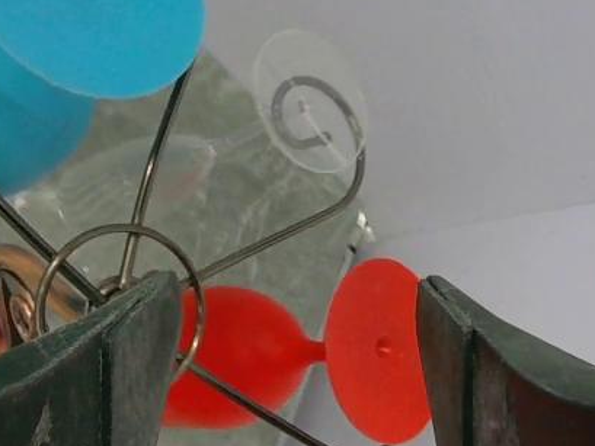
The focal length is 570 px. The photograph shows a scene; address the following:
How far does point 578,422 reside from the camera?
62 mm

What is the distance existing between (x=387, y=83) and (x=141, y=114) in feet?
0.794

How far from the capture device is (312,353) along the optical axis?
0.882 feet

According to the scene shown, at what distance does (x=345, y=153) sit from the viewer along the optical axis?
9.60 inches

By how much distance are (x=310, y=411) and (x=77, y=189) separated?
0.349 metres

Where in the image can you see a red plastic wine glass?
(259,340)

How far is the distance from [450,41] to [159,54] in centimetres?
37.0

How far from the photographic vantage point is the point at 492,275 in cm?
59.9

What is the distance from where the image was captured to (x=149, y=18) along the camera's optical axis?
18.5 centimetres

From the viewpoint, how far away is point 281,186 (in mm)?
665

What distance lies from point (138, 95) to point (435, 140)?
18.14 inches

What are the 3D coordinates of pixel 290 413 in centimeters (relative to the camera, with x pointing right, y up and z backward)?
(-0.8, -21.0, -63.4)

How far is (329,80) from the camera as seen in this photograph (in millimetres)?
246

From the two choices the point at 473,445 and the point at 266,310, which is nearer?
the point at 473,445

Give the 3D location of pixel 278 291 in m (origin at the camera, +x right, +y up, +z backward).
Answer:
(-0.021, -0.076, -0.638)

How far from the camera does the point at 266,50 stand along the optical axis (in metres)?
0.222

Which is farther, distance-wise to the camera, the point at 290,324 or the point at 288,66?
the point at 290,324

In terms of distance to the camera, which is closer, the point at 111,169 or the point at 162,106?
the point at 111,169
